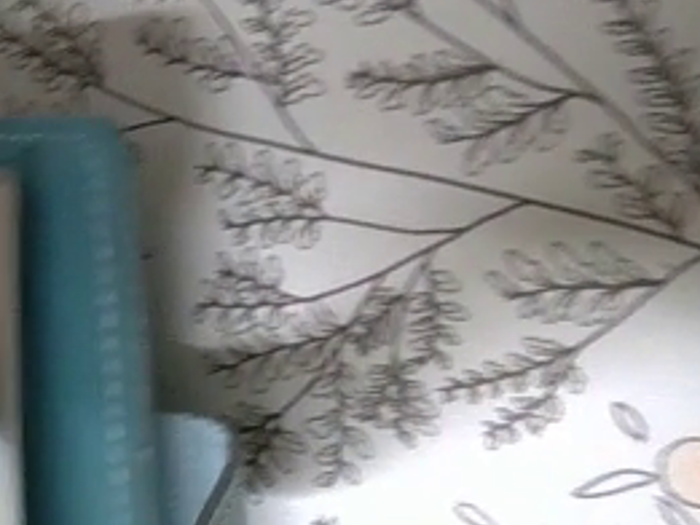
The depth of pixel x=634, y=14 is 12 centimeters.
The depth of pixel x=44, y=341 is 14 centimeters.
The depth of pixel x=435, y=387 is 14 centimeters.
